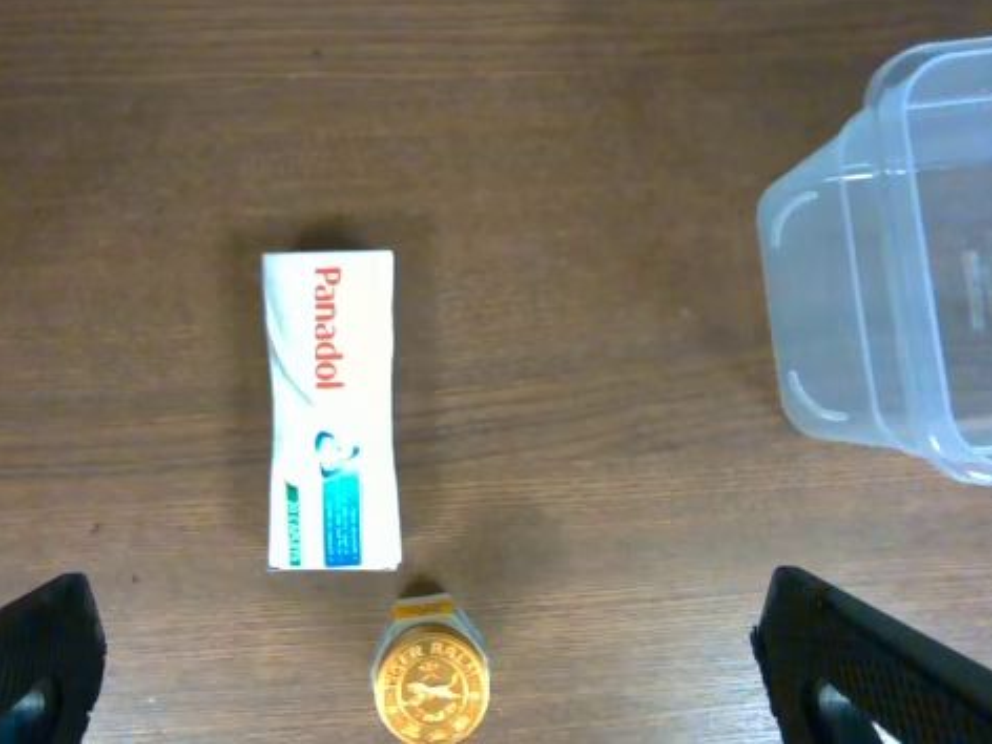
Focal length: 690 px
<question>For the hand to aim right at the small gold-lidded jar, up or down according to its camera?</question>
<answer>Down.</answer>
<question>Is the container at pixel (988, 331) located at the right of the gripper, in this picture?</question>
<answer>Yes.</answer>
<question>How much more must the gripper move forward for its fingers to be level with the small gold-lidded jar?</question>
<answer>9.3cm.</answer>
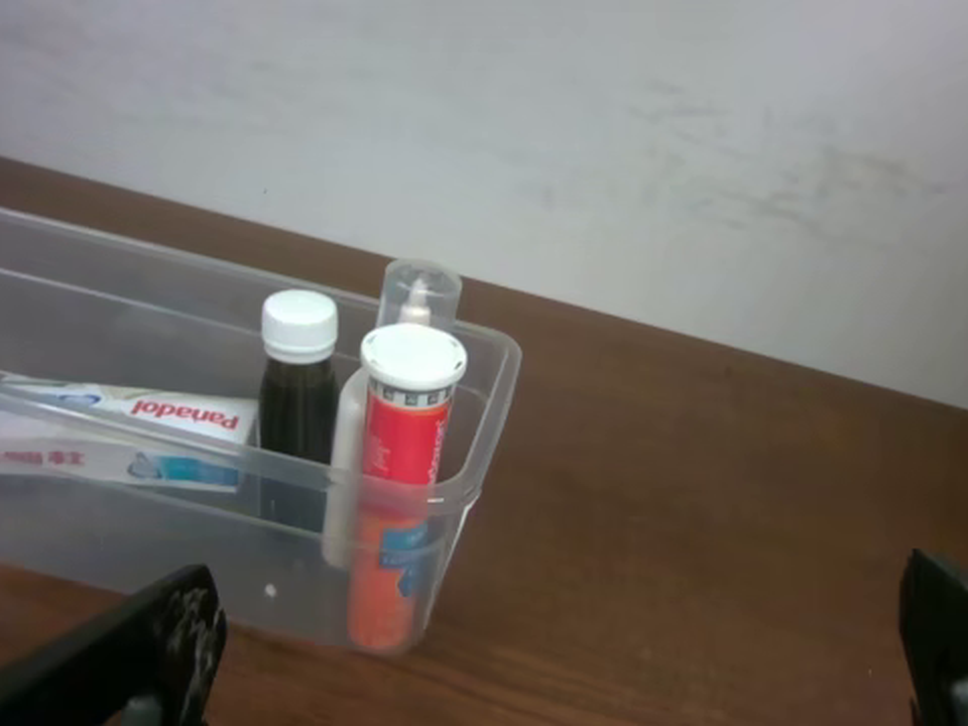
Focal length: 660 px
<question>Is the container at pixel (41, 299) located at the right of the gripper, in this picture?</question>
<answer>No.</answer>
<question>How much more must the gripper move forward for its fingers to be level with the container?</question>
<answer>25.2cm.</answer>
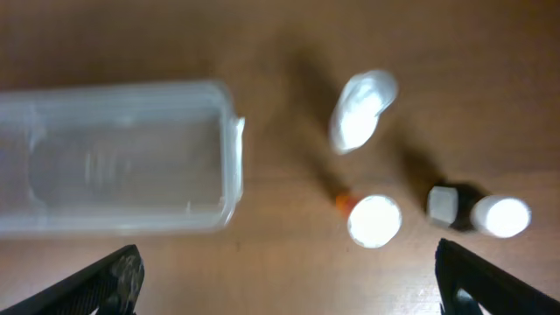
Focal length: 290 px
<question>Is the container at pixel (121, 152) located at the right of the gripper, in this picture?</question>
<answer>No.</answer>
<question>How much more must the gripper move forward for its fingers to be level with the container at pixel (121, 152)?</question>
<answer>26.4cm.</answer>
